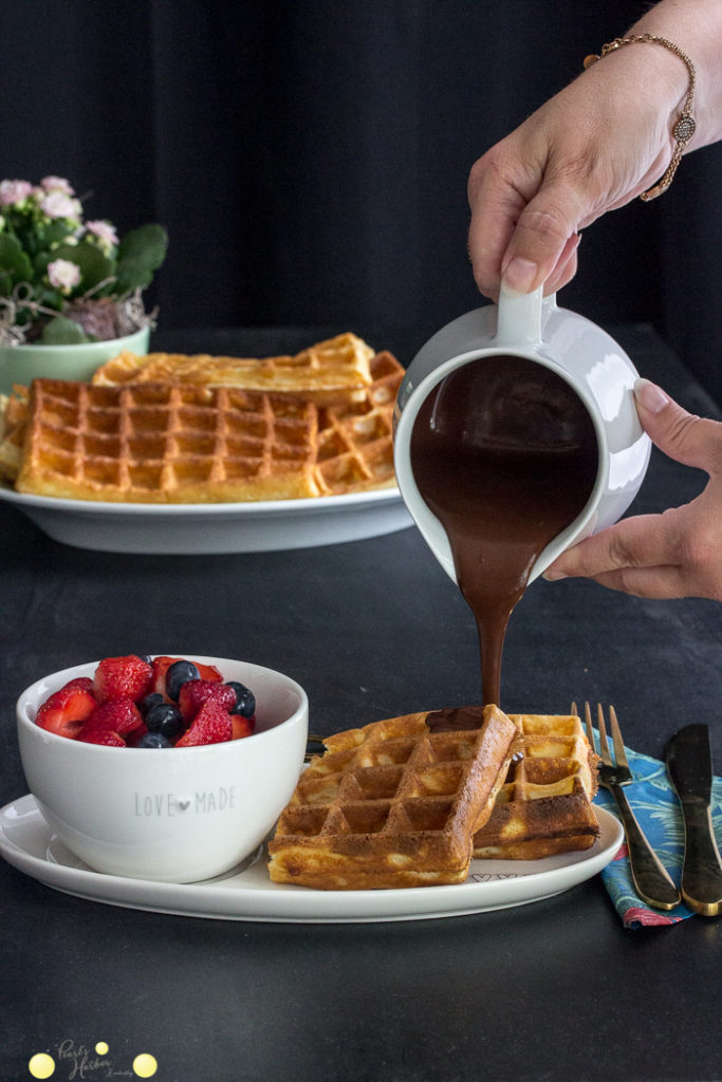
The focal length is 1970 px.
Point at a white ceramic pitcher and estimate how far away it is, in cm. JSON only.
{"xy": [562, 358], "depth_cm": 80.7}
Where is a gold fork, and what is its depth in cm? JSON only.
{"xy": [635, 837], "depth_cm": 81.0}
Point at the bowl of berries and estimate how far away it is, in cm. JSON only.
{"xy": [163, 761], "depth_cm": 75.5}
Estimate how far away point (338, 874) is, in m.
0.766
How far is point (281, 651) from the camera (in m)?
1.035
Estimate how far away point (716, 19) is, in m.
0.981
